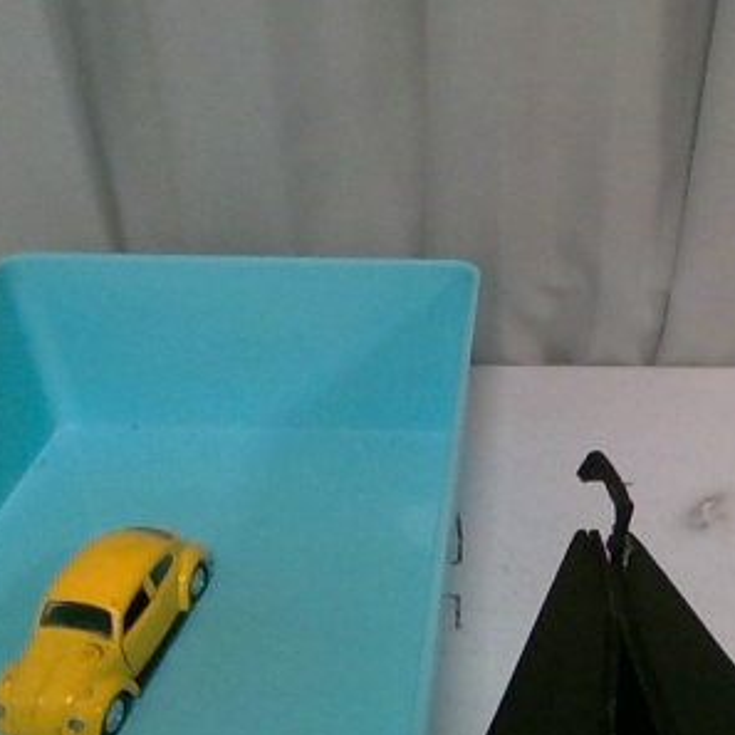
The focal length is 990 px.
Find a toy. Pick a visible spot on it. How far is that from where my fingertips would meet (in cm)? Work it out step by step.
Where the fingertips would meet: at (583, 536), depth ≈ 10.2 cm
Toy: at (115, 605), depth ≈ 37.0 cm
Ahead = object depth - fingertip depth = 37.0 - 10.2 = 26.8 cm
Right of the fingertips ≈ -15.2 cm
Down from the fingertips ≈ 8.2 cm
Distance = √(ahead² + right² + down²) = √(26.8² + (-15.2)² + 8.2²) = 31.9 cm
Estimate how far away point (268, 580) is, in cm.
44.0
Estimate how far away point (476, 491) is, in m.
0.500
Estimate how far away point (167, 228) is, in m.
0.532
